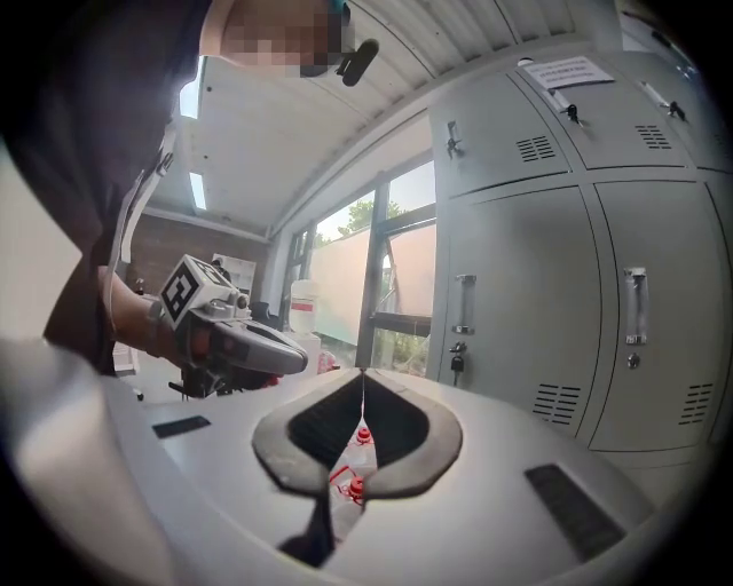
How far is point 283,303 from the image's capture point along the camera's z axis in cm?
335.5

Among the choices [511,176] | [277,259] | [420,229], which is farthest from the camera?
[277,259]

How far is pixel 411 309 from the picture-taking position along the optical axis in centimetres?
134.1

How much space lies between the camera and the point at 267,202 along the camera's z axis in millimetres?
2828

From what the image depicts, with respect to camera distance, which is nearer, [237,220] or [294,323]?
[294,323]

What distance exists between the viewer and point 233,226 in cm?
330.6

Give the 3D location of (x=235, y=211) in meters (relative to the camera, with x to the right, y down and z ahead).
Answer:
(-2.835, -1.686, 3.051)

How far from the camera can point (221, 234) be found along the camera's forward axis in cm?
318.9

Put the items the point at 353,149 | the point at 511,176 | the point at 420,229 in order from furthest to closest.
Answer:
the point at 353,149
the point at 420,229
the point at 511,176

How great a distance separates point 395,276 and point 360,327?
0.569m

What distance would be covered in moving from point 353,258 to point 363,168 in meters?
1.011

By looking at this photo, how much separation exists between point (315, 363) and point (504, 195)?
5.237 feet

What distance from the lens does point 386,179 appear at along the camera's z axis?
1.684m

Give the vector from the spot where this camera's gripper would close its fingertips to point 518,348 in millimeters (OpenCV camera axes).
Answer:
(249, 42, 109)

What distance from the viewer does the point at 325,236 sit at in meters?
2.589

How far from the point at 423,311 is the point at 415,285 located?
222mm

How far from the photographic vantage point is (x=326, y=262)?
2402mm

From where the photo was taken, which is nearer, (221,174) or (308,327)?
(308,327)

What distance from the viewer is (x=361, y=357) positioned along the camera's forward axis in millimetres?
1558

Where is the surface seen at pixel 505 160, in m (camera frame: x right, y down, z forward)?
(0.289, -0.266, 0.251)

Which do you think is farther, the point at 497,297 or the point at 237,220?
the point at 237,220

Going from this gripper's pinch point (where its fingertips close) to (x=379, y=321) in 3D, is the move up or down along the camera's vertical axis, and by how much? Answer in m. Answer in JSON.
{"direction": "down", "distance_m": 0.230}

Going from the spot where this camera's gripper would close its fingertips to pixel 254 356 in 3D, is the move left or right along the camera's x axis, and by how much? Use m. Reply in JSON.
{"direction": "left", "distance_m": 0.103}

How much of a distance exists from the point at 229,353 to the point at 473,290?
0.371 meters

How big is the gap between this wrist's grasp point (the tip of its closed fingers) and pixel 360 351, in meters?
1.545

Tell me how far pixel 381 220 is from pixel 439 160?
4.334 ft

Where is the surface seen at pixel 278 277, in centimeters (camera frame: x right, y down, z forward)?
(-184.2, -23.8, 343.0)
